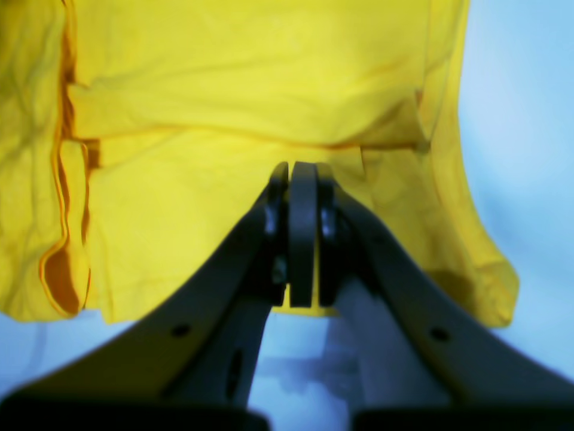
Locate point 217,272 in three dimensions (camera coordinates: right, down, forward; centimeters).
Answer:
(-1.5, 1.3, 7.5)

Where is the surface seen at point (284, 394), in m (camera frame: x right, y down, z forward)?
(-0.001, 0.119, 0.217)

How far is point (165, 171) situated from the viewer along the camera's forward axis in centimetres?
22.7

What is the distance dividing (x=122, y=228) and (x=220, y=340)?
0.205 metres

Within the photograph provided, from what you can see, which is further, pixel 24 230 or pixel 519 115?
pixel 24 230

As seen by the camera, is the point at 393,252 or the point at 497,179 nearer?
the point at 393,252

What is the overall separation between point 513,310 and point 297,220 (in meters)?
0.147

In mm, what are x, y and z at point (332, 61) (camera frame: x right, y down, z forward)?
(27, -88, 187)

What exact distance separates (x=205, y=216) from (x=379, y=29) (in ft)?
0.505

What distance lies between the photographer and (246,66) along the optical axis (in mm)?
202

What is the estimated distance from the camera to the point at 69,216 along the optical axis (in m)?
0.249

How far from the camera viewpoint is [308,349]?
0.211m

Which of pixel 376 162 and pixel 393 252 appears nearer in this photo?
pixel 393 252

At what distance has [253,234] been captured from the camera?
87mm

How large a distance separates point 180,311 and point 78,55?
0.850 ft

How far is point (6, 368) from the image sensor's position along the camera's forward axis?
0.288 m

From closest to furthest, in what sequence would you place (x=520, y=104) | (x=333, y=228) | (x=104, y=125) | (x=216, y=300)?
(x=216, y=300) → (x=333, y=228) → (x=520, y=104) → (x=104, y=125)

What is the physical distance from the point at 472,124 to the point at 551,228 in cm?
7.1

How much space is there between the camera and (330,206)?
0.097 metres

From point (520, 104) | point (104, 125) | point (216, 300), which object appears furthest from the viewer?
point (104, 125)

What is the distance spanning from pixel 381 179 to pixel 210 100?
0.378ft

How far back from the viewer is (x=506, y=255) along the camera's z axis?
0.174 meters

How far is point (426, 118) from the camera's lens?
0.170 meters
